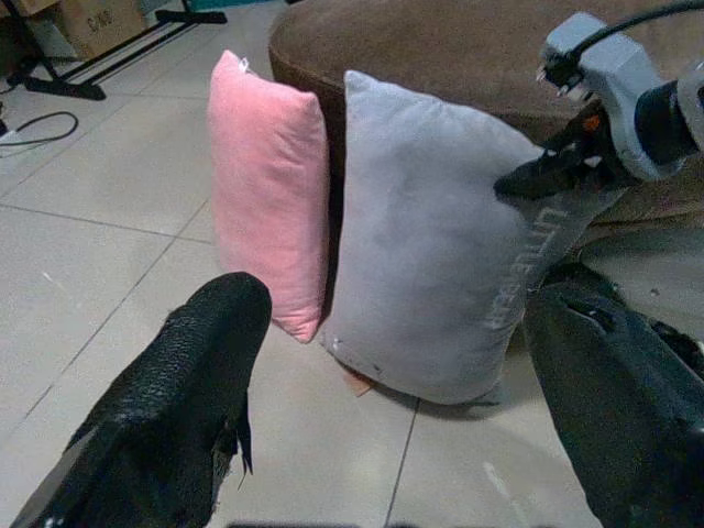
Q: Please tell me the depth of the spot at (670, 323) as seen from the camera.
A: Approximately 36.5 cm.
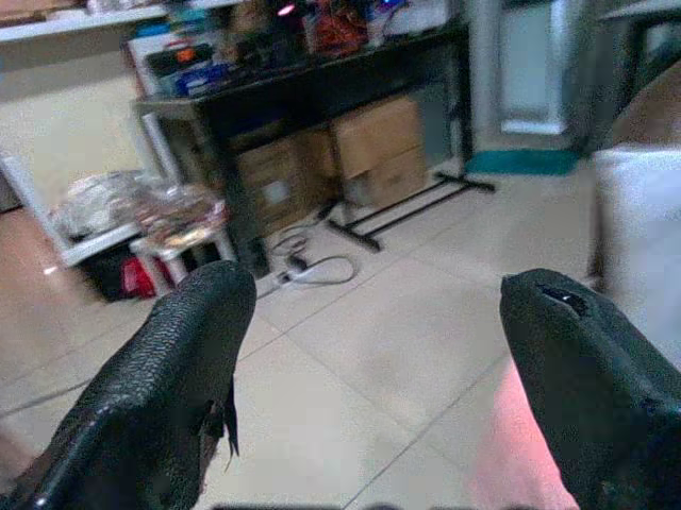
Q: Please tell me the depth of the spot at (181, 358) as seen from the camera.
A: Approximately 6.4 cm.
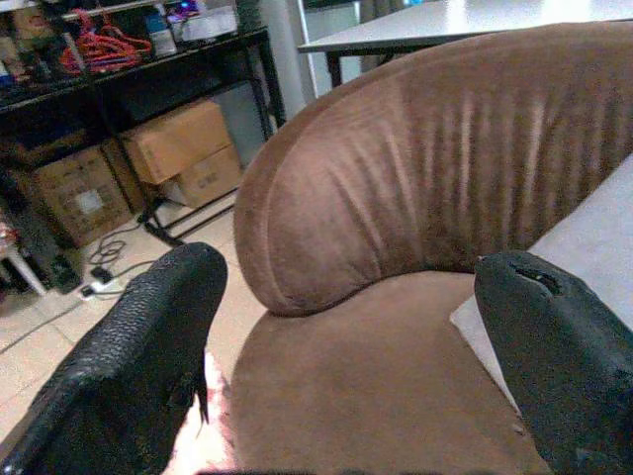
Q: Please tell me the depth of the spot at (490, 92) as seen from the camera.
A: Approximately 62.1 cm.
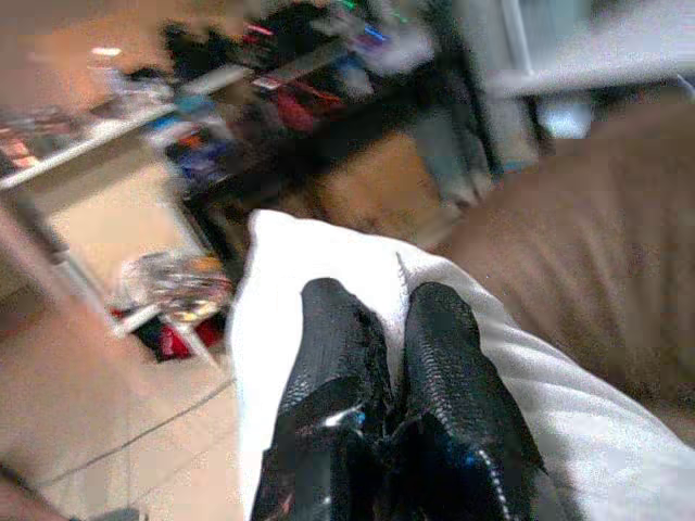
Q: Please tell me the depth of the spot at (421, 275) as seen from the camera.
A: Approximately 10.4 cm.
